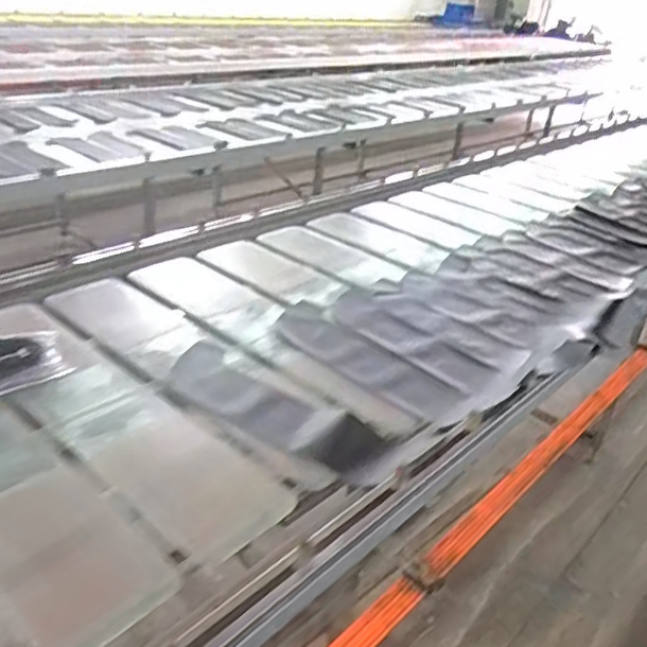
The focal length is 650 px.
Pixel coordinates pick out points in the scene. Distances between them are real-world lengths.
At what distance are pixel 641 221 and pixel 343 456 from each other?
1650mm

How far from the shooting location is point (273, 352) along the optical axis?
144.2 centimetres

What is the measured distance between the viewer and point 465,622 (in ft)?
5.695

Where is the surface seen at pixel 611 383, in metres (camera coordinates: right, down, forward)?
(0.818, 0.170, 1.855)

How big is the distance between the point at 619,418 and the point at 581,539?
0.689m

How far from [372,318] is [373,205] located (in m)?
0.769

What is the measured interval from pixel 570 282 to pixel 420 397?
739 millimetres

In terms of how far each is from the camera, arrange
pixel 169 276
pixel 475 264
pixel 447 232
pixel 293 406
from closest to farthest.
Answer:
pixel 293 406
pixel 169 276
pixel 475 264
pixel 447 232

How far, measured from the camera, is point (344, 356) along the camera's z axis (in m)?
1.412

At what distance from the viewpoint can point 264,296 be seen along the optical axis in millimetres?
1675

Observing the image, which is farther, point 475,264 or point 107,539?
point 475,264

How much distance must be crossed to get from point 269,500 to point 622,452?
174.9 centimetres

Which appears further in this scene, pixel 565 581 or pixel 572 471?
pixel 572 471

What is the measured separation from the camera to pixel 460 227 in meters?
2.267

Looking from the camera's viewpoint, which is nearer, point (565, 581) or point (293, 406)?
point (293, 406)

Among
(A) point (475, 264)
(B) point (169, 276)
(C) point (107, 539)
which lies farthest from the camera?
(A) point (475, 264)

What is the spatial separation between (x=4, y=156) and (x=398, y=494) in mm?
2231

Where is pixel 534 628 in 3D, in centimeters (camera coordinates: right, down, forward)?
(56.5, 81.9, 175.4)

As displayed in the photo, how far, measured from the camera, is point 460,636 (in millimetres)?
1704

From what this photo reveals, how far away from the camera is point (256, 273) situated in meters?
1.720

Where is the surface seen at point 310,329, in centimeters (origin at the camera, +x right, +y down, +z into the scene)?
(-3.1, 1.3, 150.4)

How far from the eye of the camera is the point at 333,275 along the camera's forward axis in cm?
177.7

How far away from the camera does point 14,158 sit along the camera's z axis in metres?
2.521
